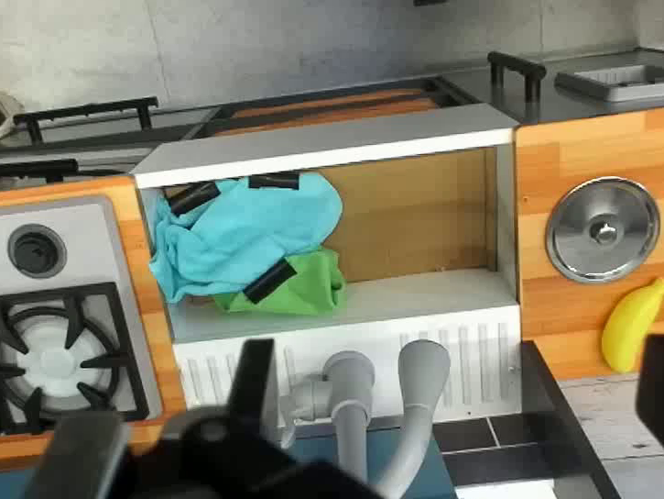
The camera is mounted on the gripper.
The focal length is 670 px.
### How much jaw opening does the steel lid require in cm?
roughly 9.9 centimeters

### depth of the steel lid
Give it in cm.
roughly 58.7 centimeters

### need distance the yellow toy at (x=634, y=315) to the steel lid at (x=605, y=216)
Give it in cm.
roughly 10.0 centimeters

